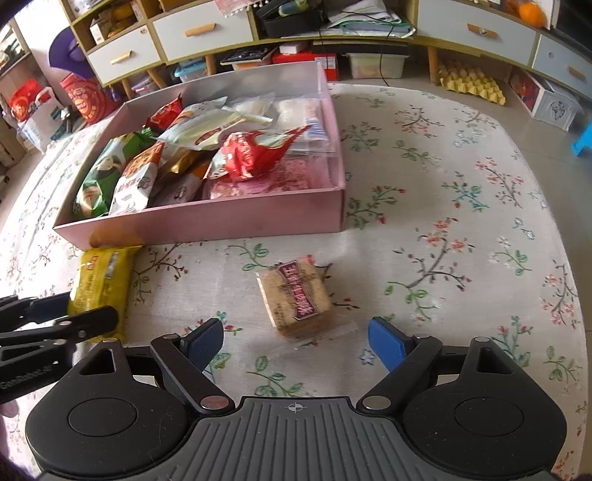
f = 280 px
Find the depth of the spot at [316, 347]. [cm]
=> 15.6 centimeters
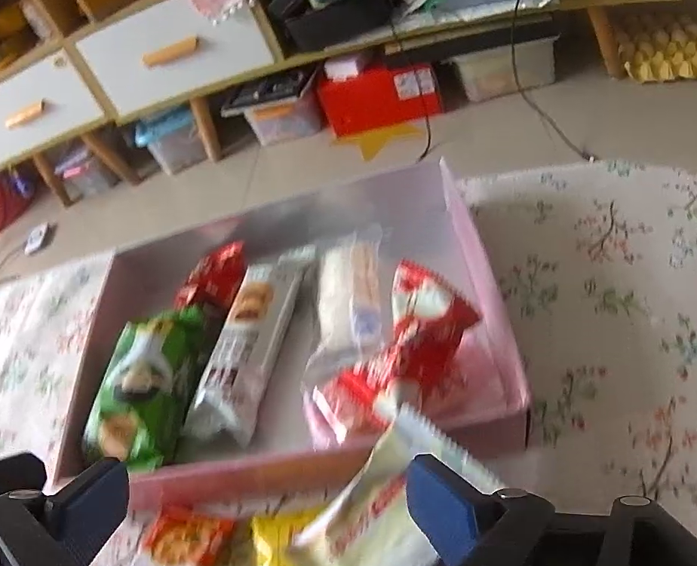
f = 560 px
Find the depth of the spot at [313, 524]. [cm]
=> 23.1 centimeters
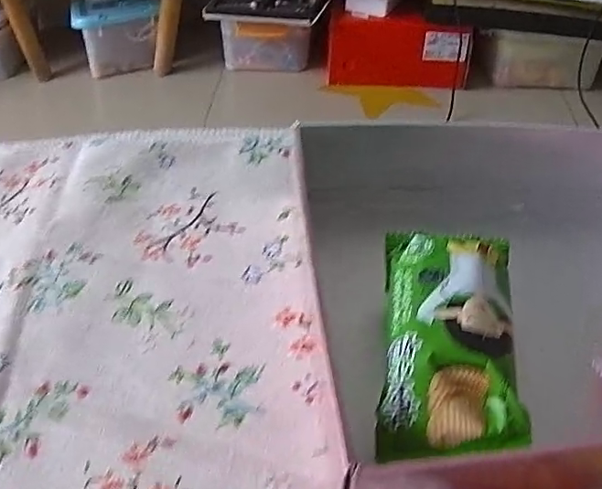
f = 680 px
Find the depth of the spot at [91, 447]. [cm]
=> 25.7 centimeters
